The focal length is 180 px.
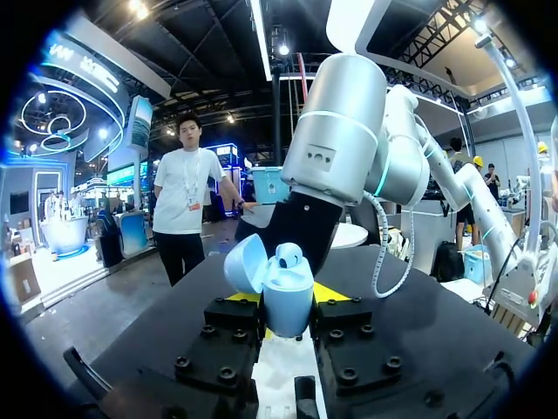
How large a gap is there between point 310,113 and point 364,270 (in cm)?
44.2

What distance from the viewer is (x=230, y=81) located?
4.576m

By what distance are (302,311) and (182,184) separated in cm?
119.3

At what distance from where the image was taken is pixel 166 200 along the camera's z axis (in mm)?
1003

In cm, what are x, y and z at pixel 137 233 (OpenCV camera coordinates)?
(-261.3, 34.5, 240.1)

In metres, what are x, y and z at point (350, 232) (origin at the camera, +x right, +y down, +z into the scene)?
(0.372, 0.110, 1.027)

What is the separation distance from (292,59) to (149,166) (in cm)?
507.3

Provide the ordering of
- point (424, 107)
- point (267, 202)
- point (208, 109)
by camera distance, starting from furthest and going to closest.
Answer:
point (208, 109) > point (424, 107) > point (267, 202)

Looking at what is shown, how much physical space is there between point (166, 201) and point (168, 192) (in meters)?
0.059

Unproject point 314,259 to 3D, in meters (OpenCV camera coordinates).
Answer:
(0.027, 0.045, 0.176)

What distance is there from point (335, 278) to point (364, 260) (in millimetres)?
159

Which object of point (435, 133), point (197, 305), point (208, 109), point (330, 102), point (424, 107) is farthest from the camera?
point (208, 109)

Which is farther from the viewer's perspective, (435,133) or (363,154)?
(435,133)

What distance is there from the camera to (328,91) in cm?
15.8

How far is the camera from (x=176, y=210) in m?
1.017

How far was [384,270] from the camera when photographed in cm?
44.7

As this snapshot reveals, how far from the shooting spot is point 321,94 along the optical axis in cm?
16.2

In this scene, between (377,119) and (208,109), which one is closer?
(377,119)

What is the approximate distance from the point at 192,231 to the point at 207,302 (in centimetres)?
87.1

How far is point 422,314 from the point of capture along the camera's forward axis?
22.8 cm

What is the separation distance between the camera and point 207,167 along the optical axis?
44.81 inches

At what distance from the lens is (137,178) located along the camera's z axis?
260.4 centimetres

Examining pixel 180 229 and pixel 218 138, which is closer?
pixel 180 229
